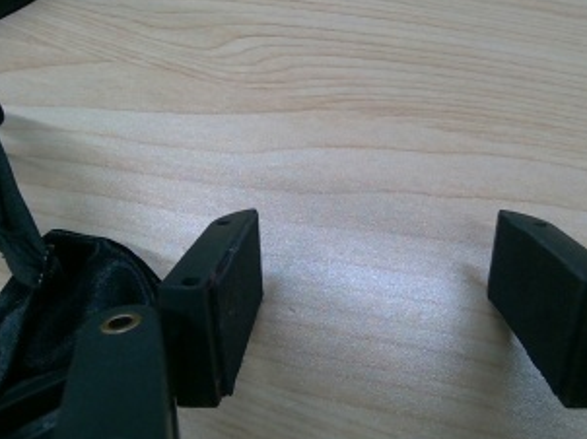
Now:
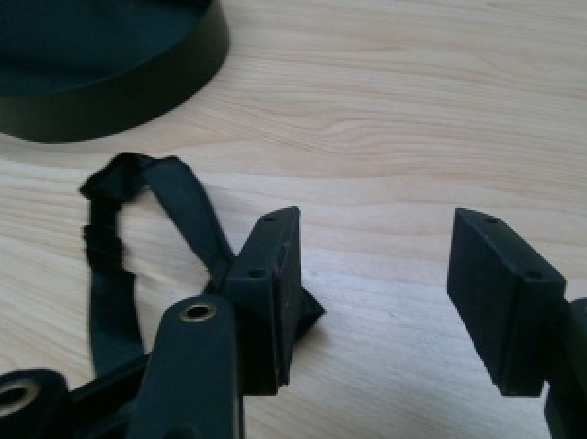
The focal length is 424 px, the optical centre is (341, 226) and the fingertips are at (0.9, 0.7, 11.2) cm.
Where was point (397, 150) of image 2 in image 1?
[313, 77]
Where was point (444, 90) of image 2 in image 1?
out of view
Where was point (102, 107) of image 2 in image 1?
out of view
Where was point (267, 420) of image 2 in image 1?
out of view
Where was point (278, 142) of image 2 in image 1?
[151, 65]
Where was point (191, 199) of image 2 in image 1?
out of view
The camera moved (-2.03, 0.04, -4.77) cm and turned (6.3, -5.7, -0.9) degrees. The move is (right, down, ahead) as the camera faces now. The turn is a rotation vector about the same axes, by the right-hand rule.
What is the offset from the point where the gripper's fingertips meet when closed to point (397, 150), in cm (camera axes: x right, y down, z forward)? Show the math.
Match in image 1: (313, 77)
Lens distortion: small
With the camera's turn undone = (313, 77) rotated by (-6.3, 5.7, 0.9) degrees = (357, 128)
Shift in x = 357 - 397 = -40 px
Pixels from centre = 357 - 341 = 16 px
Depth = (focal length * move right - pixels from centre * move ahead) / shift = (424 * (-2.03) - 16 * (-4.77)) / (-40) = (-860.72 - (-76.32)) / (-40) = -784.4 / (-40) = 19.6 cm
Right of the camera = (x - centre x) * depth / focal length = (397 - 341) * 19.6 / 424 = 2.6 cm
Down from the camera = (y - centre y) * depth / focal length = (150 - 226) * 19.6 / 424 = -3.5 cm
Offset = (right, down, depth) - fingertips = (2.6, -3.5, 19.6) - (0.9, 0.7, 11.2) = (1.7, -4.2, 8.4) cm
Between the fingers? no
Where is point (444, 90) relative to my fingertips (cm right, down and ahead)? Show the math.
Match in image 1: out of view, so can't triangulate
Depth ~ 22.2 cm
Right of the camera = (x - centre x) * depth / focal length = (444 - 341) * 22.2 / 424 = 5.4 cm
Down from the camera = (y - centre y) * depth / focal length = (90 - 226) * 22.2 / 424 = -7.1 cm
Offset = (right, down, depth) - fingertips = (5.4, -7.1, 22.2) - (0.9, 0.7, 11.2) = (4.5, -7.8, 11.0) cm
Between the fingers? no
